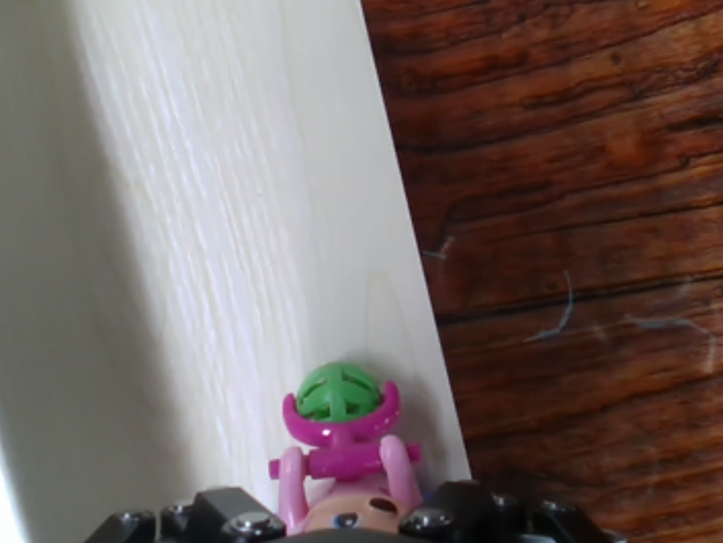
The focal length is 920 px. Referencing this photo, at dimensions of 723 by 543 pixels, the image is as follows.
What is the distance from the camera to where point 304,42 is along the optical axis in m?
0.288

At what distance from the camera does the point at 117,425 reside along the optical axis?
0.306m

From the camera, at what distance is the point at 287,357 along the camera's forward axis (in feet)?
0.994

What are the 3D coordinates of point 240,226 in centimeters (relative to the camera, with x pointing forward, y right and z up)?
(29.7, -3.9, 1.5)

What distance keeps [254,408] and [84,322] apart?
0.203 feet

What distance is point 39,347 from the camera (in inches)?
11.89

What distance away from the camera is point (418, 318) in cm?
30.1

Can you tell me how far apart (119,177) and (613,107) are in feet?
1.145

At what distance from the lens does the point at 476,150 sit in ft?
1.819

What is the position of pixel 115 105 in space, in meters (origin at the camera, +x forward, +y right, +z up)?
(0.291, -0.078, 0.052)

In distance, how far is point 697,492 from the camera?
586 mm

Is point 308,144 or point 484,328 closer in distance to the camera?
point 308,144

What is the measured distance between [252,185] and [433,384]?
8.7cm

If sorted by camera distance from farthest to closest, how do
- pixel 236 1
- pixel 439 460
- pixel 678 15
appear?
pixel 678 15
pixel 439 460
pixel 236 1

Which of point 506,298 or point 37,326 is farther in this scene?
point 506,298

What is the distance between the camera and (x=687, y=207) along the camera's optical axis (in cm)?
55.9

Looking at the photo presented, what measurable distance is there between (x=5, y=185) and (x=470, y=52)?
32.4 cm

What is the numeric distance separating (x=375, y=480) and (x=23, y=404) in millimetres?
122

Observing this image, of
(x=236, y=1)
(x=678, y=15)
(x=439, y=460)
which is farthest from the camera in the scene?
(x=678, y=15)

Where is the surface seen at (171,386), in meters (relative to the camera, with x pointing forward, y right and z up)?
(0.304, -0.062, -0.037)

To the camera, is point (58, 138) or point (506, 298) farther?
point (506, 298)

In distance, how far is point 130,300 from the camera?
300 mm

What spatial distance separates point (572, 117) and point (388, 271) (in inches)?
11.53
